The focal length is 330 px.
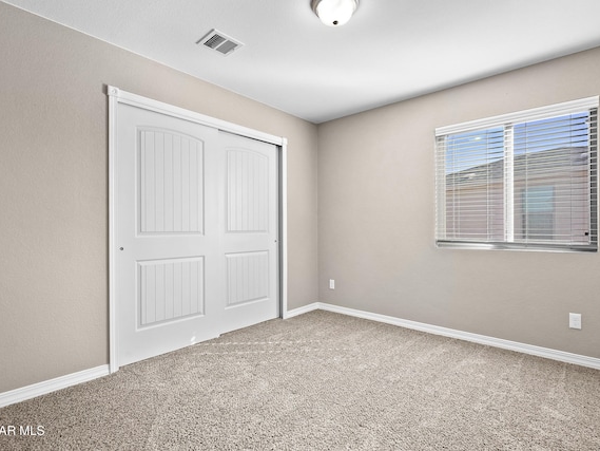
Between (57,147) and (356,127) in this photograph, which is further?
(356,127)

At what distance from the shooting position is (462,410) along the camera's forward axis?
1927mm

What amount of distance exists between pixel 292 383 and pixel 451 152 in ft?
8.54

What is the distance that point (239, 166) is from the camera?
138 inches

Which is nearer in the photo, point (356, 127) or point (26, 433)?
point (26, 433)

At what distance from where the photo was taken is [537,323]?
8.88 feet

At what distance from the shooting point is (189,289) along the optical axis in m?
3.04

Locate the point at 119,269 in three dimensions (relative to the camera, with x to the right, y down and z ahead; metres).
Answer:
(-1.39, 0.34, 2.58)

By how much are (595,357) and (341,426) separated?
84.5 inches

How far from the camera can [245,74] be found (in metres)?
2.97

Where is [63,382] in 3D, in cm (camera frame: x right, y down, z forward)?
(-160, 106, 227)

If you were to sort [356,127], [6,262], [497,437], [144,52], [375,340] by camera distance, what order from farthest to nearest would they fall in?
[356,127], [375,340], [144,52], [6,262], [497,437]

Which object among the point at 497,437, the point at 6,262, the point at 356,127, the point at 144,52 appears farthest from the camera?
the point at 356,127

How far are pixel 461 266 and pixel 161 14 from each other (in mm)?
3194

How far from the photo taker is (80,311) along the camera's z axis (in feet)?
7.77

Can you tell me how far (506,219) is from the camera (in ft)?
9.51

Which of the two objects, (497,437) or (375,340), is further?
(375,340)

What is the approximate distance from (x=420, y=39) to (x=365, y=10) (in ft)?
1.87

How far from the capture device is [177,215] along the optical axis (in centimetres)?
294

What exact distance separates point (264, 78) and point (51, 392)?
2.91 metres

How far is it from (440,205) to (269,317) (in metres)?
2.26

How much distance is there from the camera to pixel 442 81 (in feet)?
10.1

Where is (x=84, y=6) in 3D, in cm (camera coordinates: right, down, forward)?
(-134, -137, 209)
